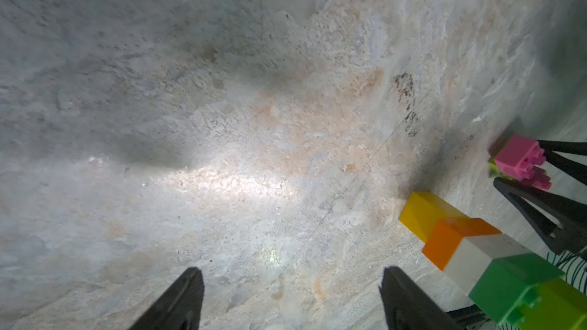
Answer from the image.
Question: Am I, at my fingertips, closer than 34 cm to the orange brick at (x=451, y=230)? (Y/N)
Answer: Y

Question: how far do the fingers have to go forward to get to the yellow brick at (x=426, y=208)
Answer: ~9.6 cm

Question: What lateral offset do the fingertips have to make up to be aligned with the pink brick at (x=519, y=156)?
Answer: right 23.5 cm

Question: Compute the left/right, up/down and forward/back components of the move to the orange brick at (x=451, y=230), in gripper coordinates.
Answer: right 12.1 cm / down 4.4 cm / forward 6.6 cm

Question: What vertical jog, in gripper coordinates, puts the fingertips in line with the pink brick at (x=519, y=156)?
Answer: down 2.7 cm

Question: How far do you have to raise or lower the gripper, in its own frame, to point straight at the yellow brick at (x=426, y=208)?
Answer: down 5.1 cm

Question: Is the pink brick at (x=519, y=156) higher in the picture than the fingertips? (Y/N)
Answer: Y

